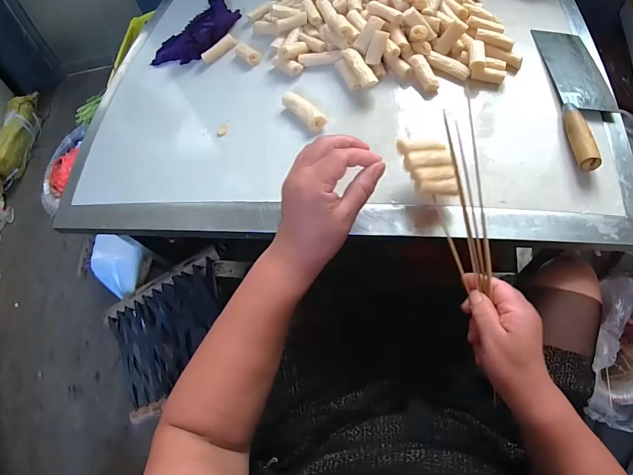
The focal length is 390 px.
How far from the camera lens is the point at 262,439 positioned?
1.403 feet

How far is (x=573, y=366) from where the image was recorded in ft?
1.196

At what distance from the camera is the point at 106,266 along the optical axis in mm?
765

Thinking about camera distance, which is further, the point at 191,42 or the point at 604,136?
the point at 191,42

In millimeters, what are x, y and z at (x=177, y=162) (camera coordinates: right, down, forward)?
(-198, -102, 511)

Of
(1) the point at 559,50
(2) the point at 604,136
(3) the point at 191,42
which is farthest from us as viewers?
(3) the point at 191,42

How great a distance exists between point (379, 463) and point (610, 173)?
1.457ft

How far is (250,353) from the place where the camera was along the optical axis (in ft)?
1.022

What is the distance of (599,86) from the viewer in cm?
41.8

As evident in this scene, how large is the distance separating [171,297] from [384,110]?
516 millimetres

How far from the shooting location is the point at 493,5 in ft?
1.732

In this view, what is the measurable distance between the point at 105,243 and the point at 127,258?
9.6 cm

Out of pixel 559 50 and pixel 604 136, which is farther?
pixel 559 50

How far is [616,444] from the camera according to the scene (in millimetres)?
635

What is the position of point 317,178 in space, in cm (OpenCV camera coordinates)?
(0.0, -5.0, 32.9)

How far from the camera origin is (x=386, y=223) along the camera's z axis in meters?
0.421

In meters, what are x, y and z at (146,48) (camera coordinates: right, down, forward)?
(-0.352, -0.355, 0.633)

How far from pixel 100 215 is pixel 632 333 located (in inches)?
39.10

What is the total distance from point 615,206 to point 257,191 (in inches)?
17.56

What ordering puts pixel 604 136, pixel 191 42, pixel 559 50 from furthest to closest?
1. pixel 191 42
2. pixel 559 50
3. pixel 604 136

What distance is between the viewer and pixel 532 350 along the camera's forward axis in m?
0.282

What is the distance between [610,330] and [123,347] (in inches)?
37.38
